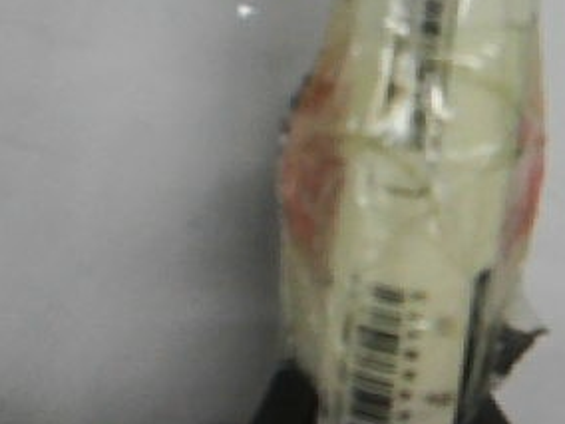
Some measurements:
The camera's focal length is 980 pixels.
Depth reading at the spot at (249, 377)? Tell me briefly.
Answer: I'd say 13.8 centimetres.
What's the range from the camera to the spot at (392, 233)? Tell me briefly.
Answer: Somewhere near 8.2 centimetres.
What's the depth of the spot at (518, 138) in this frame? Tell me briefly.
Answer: Roughly 8.1 centimetres from the viewpoint.
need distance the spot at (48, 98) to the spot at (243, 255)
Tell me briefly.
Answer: Roughly 3.2 centimetres.
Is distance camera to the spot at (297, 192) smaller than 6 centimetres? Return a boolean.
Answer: False
